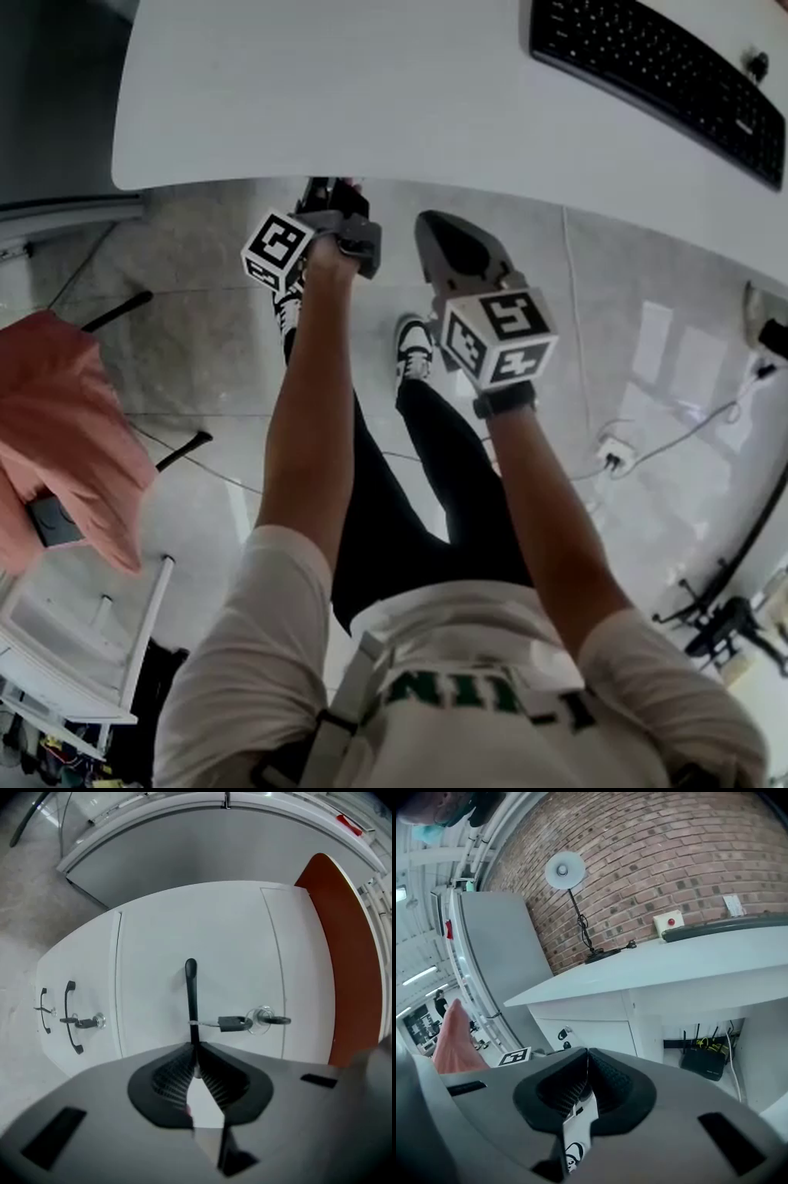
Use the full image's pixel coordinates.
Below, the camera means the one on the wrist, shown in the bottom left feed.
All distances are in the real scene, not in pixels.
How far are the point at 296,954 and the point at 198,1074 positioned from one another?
15.9cm

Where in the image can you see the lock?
(263, 1018)

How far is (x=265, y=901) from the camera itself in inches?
4.12

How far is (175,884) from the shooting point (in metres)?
0.443

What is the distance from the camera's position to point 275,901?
0.101 m

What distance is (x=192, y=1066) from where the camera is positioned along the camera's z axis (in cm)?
9.6

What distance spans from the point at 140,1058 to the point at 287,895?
22.6cm

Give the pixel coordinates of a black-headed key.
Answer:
(235, 1021)

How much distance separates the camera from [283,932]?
10.0 centimetres

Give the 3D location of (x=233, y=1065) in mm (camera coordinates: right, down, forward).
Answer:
(23, 48, 61)

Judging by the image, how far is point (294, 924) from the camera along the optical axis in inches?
3.84

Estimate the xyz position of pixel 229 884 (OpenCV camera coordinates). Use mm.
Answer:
(41, -127, 110)

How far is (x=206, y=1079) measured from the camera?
8.9 centimetres

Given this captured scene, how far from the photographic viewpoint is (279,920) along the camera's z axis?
100mm
